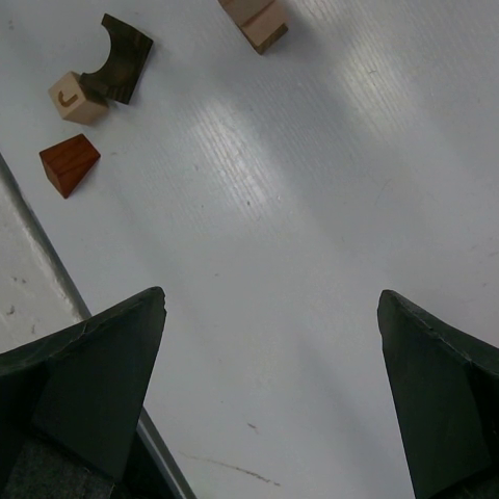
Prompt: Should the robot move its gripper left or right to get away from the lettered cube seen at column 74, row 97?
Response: right

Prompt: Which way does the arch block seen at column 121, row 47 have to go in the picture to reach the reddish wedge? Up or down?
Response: down

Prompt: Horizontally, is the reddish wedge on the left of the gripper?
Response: Yes

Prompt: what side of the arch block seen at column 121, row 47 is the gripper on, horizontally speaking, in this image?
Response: right

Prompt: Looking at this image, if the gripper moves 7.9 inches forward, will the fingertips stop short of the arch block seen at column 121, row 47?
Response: Yes

